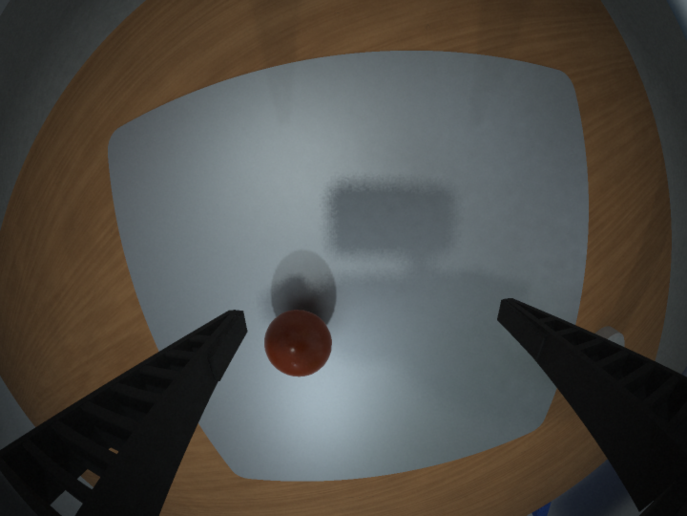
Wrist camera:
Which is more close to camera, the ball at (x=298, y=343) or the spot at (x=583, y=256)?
The ball at (x=298, y=343) is closer.
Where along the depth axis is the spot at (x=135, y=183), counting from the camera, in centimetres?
Looks like 15.4 cm.
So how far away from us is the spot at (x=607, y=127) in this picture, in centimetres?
It's roughly 14.3 cm from the lens.
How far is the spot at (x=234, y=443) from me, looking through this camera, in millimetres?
Roughly 220 mm from the viewpoint.
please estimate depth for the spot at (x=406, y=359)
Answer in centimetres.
Approximately 19.1 cm.
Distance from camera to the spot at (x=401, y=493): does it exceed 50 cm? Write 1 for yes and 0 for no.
0
